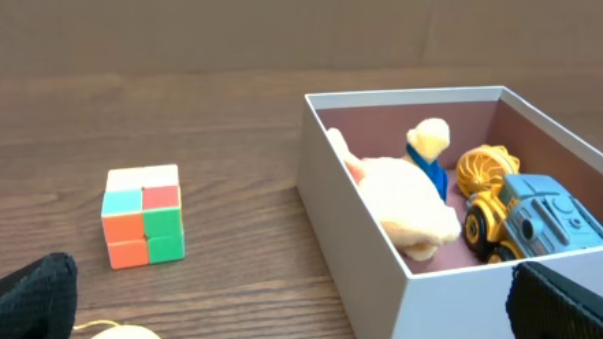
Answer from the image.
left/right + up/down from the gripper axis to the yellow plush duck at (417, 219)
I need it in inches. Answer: Move the gripper 3.2 inches to the right and 4.6 inches down.
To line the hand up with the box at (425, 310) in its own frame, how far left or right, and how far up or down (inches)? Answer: The sideways and vertical offset from the gripper's axis to the box at (425, 310) is 2.5 inches to the right and 4.2 inches down.
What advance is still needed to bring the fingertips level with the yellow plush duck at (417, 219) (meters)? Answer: 0.163 meters from the fingertips.
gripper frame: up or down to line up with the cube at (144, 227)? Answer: In the gripper's own frame, pointing straight at the cube at (144, 227) requires the gripper to move down.
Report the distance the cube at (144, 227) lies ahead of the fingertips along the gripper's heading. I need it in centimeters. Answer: That'd be 15.9 centimeters.
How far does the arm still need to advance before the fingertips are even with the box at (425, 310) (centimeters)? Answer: I'd say 8.2 centimeters.
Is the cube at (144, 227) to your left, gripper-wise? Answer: Yes.
